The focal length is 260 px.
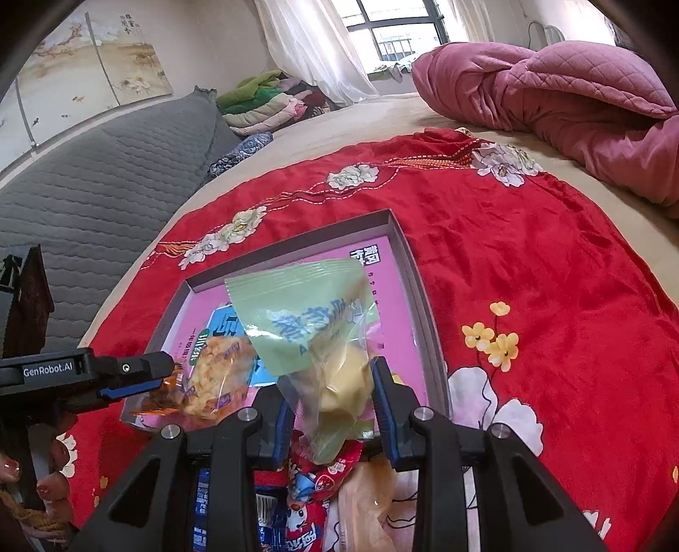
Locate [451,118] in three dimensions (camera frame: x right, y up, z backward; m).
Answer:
(0.331, 0.513, -0.566)

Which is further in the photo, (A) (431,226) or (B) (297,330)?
(A) (431,226)

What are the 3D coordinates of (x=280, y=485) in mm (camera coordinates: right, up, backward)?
(-33, -109, -121)

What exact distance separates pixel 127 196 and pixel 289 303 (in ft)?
3.302

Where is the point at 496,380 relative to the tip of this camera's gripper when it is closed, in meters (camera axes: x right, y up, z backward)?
(0.101, -0.016, -0.009)

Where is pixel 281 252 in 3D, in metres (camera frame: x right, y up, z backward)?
(-0.066, 0.055, -0.308)

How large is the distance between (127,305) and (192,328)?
287 mm

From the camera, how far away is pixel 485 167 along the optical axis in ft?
1.049

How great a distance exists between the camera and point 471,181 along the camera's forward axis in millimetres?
305

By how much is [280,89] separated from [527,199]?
2.001 meters

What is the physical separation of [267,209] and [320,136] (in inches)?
23.09

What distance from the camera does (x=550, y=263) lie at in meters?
0.176

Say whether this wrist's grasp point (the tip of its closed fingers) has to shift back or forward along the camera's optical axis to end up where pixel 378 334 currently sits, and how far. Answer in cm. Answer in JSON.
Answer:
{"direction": "forward", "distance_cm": 6.7}

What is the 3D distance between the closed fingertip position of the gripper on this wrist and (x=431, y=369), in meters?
0.062

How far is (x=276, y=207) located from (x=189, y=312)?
0.775ft

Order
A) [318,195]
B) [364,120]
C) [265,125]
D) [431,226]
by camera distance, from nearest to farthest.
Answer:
1. [431,226]
2. [318,195]
3. [364,120]
4. [265,125]

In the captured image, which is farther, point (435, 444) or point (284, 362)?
point (284, 362)

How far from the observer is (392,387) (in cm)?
9.2

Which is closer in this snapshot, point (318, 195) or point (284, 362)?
point (284, 362)

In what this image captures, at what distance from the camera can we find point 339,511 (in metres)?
0.104

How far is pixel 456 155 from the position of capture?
355mm

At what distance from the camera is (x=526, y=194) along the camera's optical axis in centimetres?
26.4

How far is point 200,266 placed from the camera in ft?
1.345

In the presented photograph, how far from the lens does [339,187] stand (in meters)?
0.411

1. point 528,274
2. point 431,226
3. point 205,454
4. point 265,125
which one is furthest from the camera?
point 265,125

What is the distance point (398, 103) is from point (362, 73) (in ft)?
4.512

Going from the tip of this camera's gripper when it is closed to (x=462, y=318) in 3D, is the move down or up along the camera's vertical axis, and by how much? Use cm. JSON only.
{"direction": "up", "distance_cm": 2.1}
